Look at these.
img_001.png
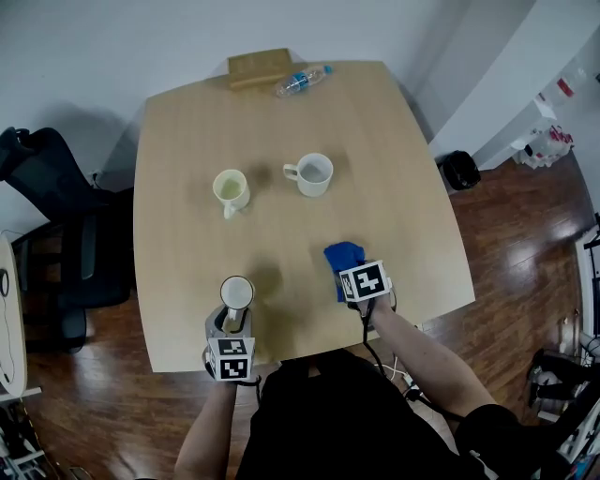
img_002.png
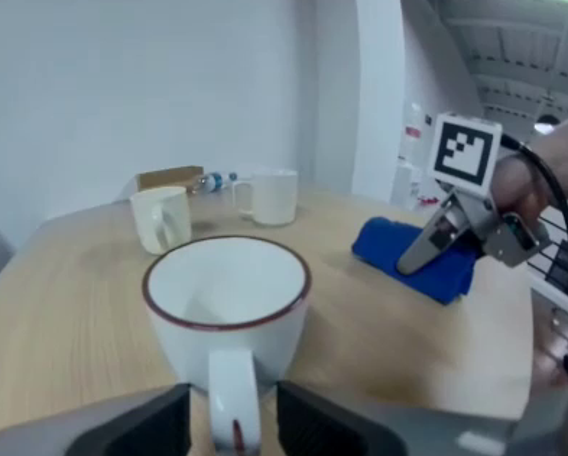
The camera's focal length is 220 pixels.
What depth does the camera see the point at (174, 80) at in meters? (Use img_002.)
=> Roughly 0.687 meters.
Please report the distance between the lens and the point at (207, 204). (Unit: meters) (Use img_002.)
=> Its depth is about 0.565 meters.
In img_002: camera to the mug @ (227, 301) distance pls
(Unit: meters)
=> Around 0.129 meters.
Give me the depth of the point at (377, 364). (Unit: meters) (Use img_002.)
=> That's 0.155 meters.
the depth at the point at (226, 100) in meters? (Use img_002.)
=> Roughly 0.843 meters.
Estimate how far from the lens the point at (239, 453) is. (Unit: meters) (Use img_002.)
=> Maybe 0.047 meters.
